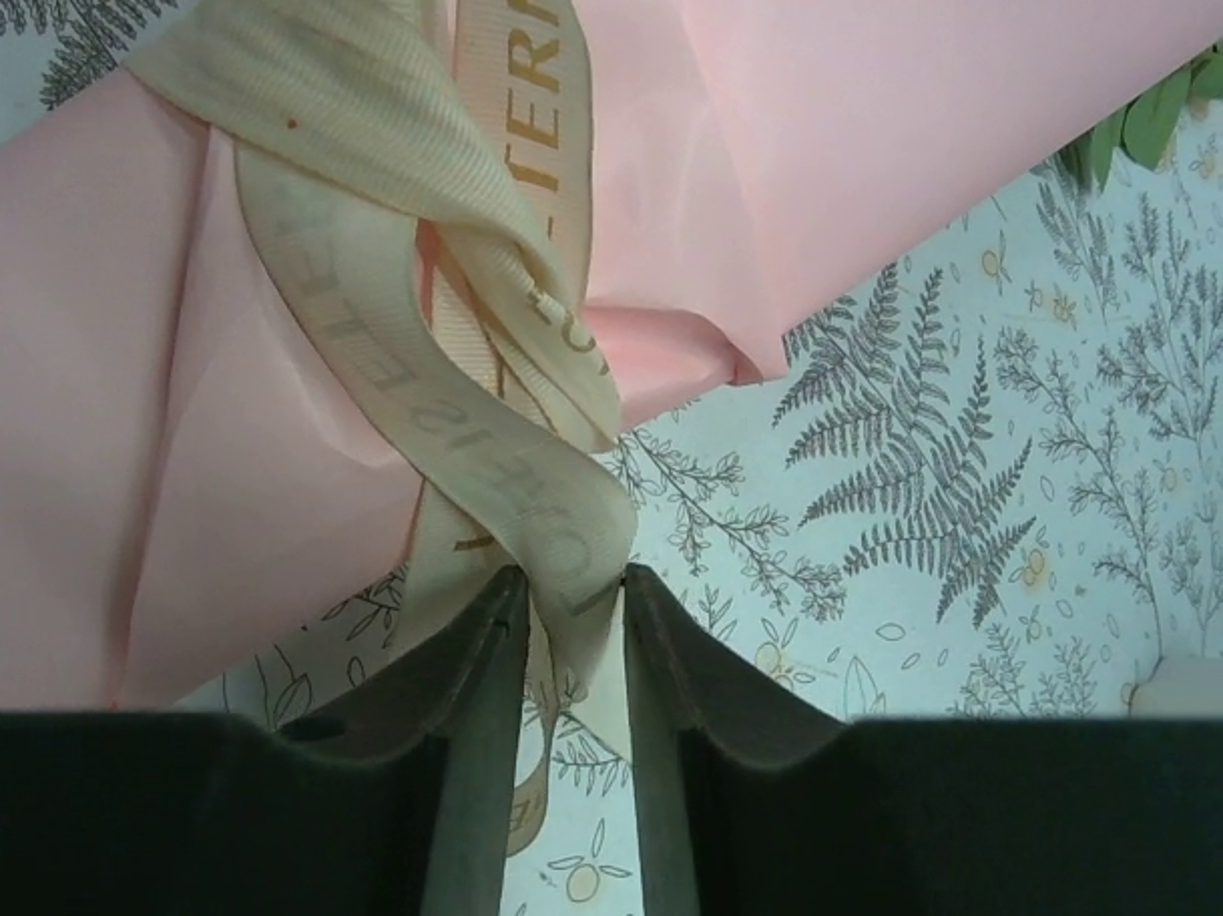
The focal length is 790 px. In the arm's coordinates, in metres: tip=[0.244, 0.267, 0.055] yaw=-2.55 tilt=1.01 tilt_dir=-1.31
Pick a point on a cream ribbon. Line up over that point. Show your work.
Cream ribbon: at (368, 151)
Going straight down, the gripper lands at: (573, 582)
Offset right in the picture ≈ -0.046 m
Offset up in the picture ≈ 0.060 m
Picture right, in the arm's axes = (cos(yaw), sin(yaw)) = (cos(-2.55), sin(-2.55)) = (-0.830, -0.558)
Picture up, in the arm's axes = (-sin(yaw), cos(yaw)) = (0.558, -0.830)
Move = offset right × picture right + offset up × picture up = -0.046 × (-0.830, -0.558) + 0.060 × (0.558, -0.830) = (0.072, -0.024) m
New position = tip + move = (0.244, 0.267) + (0.072, -0.024) = (0.316, 0.243) m
Distance to move = √(0.072² + (-0.024)²) = 0.076 m
Already lined up (within 0.02 m)? 0.076 ≥ 0.02, so no
